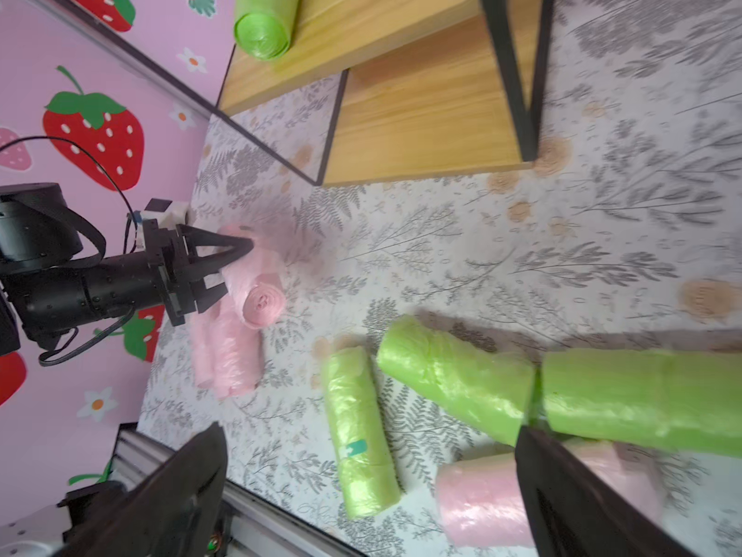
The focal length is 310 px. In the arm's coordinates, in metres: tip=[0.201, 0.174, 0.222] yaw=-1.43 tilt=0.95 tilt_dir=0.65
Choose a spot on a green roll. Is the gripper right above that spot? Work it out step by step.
Green roll: pixel (480, 384)
Spot straight below the gripper: (500, 415)
Gap right in the image ≈ -0.012 m
Gap up in the image ≈ 0.020 m
Image right, in the arm's axes = (cos(yaw), sin(yaw)) = (cos(-1.43), sin(-1.43)) = (0.140, -0.990)
Image up, in the arm's axes = (-sin(yaw), cos(yaw)) = (0.990, 0.140)
Move = gap right · image right + gap up · image up = -0.012 · (0.140, -0.990) + 0.020 · (0.990, 0.140) = (0.018, 0.015) m
Goal = tip + move = (0.201, 0.174) + (0.018, 0.015) = (0.219, 0.189) m
Distance to move = √(0.018² + 0.015²) = 0.023 m
Lined up (within 0.02 m)? 0.023 ≥ 0.02, so no
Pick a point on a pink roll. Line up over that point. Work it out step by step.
Pink roll: pixel (251, 275)
Spot straight below the gripper: (500, 415)
Gap right in the image ≈ -0.223 m
Gap up in the image ≈ 0.122 m
Image right, in the arm's axes = (cos(yaw), sin(yaw)) = (cos(-1.43), sin(-1.43)) = (0.140, -0.990)
Image up, in the arm's axes = (-sin(yaw), cos(yaw)) = (0.990, 0.140)
Move = gap right · image right + gap up · image up = -0.223 · (0.140, -0.990) + 0.122 · (0.990, 0.140) = (0.090, 0.238) m
Goal = tip + move = (0.201, 0.174) + (0.090, 0.238) = (0.291, 0.412) m
Distance to move = √(0.090² + 0.238²) = 0.254 m
Lined up already (within 0.02 m)? 0.254 ≥ 0.02, so no
